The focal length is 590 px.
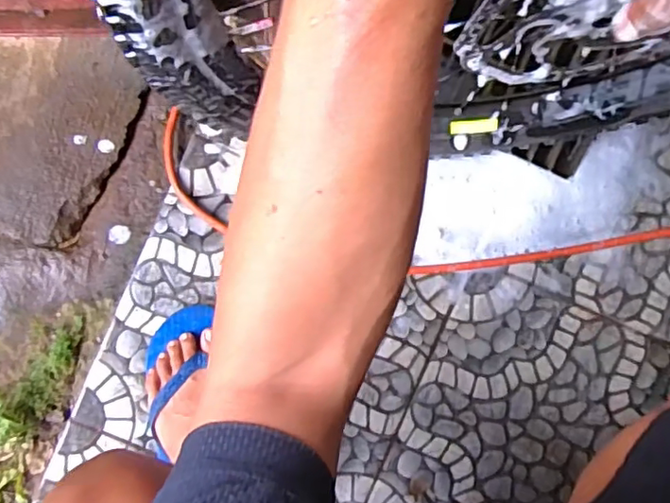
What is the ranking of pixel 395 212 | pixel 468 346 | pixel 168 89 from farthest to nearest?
pixel 468 346
pixel 168 89
pixel 395 212

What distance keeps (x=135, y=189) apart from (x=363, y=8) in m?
0.616

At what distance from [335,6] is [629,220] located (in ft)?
2.404

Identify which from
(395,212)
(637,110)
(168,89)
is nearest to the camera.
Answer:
(395,212)

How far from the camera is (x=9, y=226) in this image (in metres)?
0.719

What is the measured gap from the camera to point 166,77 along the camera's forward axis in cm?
47.5

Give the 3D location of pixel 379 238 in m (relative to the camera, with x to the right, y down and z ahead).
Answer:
(0.016, -0.004, 0.238)

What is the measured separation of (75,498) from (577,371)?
0.686m

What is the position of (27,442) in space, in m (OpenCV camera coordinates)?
(-0.402, 0.252, 0.706)

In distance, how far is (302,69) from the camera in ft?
0.695

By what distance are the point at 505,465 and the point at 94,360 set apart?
0.555m

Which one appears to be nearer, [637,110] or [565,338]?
[637,110]

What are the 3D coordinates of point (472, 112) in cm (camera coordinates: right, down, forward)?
(15.5, -15.7, 72.2)

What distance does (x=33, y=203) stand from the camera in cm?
72.4

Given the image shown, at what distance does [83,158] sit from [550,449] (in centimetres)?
72.0

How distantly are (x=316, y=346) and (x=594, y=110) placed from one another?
58.2 centimetres

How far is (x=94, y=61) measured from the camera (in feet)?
2.455

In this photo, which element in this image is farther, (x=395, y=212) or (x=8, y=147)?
(x=8, y=147)

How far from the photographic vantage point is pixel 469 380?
0.785m

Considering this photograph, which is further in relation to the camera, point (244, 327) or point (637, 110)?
point (637, 110)

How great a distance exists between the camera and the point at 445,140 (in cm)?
73.8

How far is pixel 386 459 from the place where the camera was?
0.761 meters

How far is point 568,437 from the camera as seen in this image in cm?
79.3
